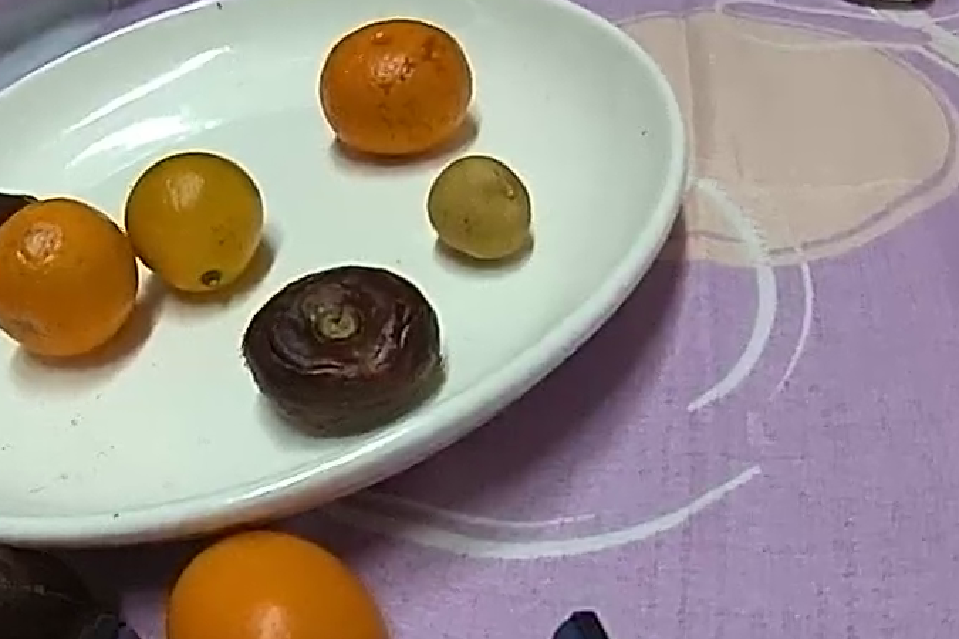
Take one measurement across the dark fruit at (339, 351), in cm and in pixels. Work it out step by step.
Actual span ≈ 3.9 cm
Endpoints: (261, 391), (430, 306)
Span in pixels = √((430 - 261)² + (391 - 306)²) = 189 px
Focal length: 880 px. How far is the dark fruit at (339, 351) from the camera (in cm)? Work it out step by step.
Depth = focal length × actual span / span in pixels = 880 × 3.9 / 189 = 18.2 cm
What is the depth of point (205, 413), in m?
0.200
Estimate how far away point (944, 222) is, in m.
0.192
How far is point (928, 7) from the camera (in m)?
0.280
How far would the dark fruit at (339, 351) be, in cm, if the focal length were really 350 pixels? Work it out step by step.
Depth = focal length × actual span / span in pixels = 350 × 3.9 / 189 = 7.2 cm
